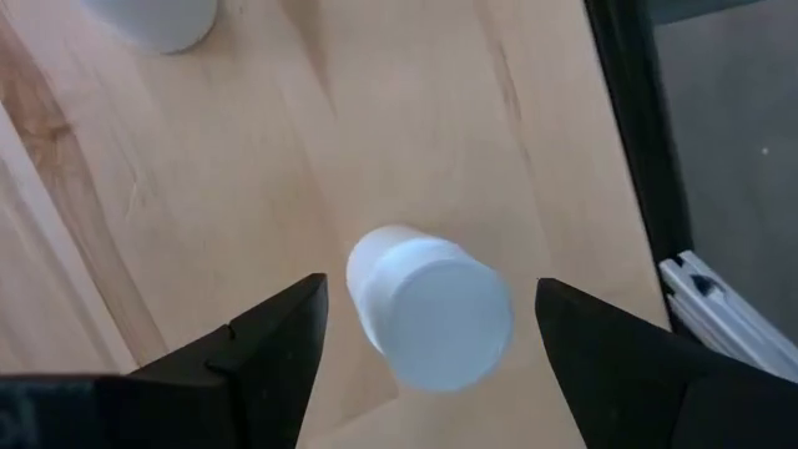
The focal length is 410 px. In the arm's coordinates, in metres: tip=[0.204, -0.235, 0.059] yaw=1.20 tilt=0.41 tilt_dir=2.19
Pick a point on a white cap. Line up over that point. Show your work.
White cap: pixel (430, 297)
Going straight down, the gripper lands at: (439, 298)
Gap right in the image ≈ -0.004 m
Gap up in the image ≈ 0.001 m
Image right, in the arm's axes = (cos(yaw), sin(yaw)) = (cos(1.20), sin(1.20)) = (0.362, 0.932)
Image up, in the arm's axes = (-sin(yaw), cos(yaw)) = (-0.932, 0.362)
Move = gap right * image right + gap up * image up = -0.004 * (0.362, 0.932) + 0.001 * (-0.932, 0.362) = (-0.002, -0.003) m
Goal = tip + move = (0.204, -0.235) + (-0.002, -0.003) = (0.202, -0.238) m
Length of the move = sqrt((-0.002)^2 + (-0.003)^2) = 0.004 m
Lined up before the move (within 0.02 m)? 0.004 < 0.02, so yes
